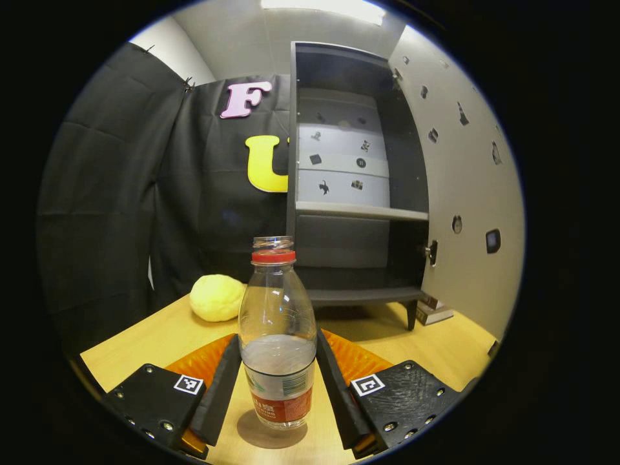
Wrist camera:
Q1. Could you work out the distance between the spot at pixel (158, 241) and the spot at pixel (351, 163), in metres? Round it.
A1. 1.08 m

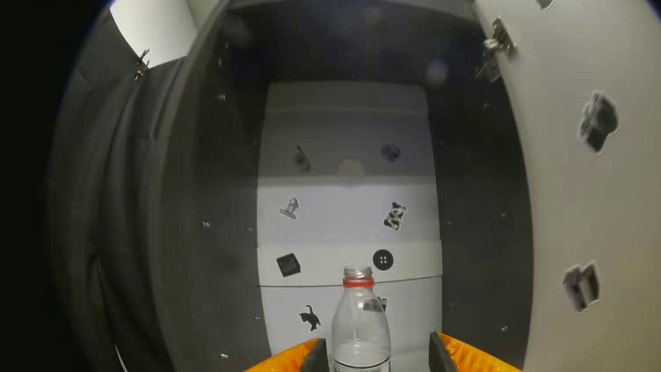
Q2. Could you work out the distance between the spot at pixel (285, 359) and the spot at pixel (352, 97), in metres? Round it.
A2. 0.56 m

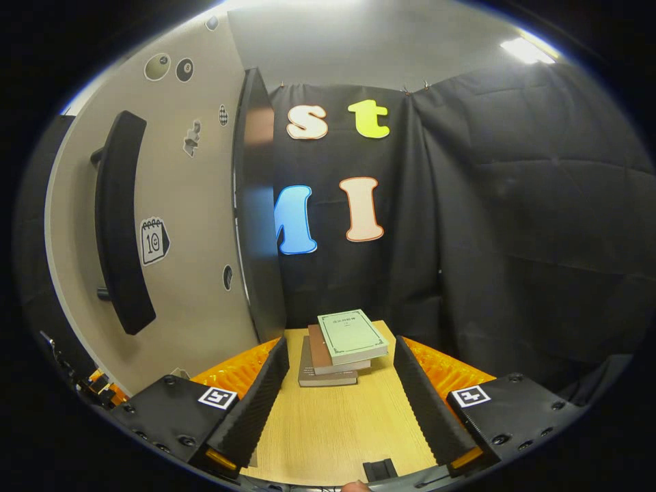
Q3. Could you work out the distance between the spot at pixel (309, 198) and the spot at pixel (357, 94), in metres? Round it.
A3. 0.65 m

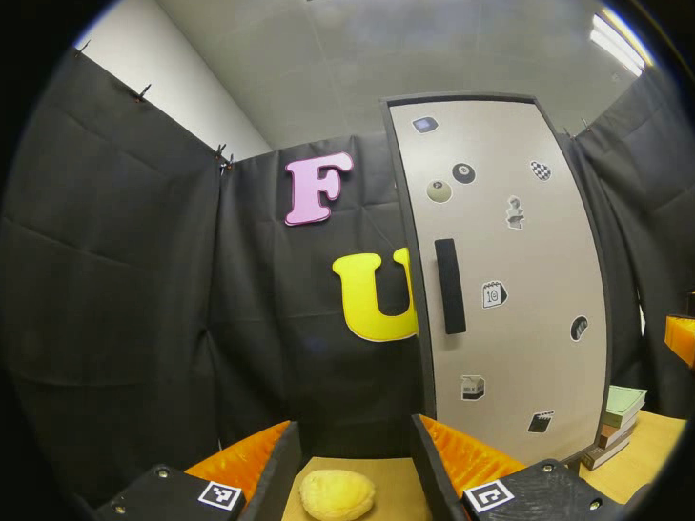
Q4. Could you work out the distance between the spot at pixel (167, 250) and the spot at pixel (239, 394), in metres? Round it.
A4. 0.71 m

